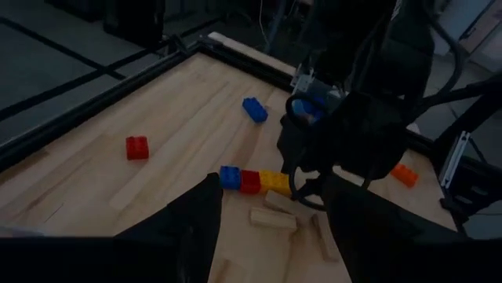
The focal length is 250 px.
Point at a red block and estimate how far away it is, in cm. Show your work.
Pixel: (136, 142)
Edges: (136, 137), (138, 159)
Apparent size = √((138 − 136)² + (159 − 137)²) = 22 px
Actual size ≈ 3.5 cm
Distance = focal length × actual size ÷ apparent size = 250 × 3.5 ÷ 22 = 39.8 cm
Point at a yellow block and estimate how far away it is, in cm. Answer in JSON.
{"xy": [272, 179], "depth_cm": 42.9}
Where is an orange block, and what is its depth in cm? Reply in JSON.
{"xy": [405, 175], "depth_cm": 57.5}
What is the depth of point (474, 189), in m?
0.704
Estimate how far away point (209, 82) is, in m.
0.637
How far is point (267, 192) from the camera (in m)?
0.415
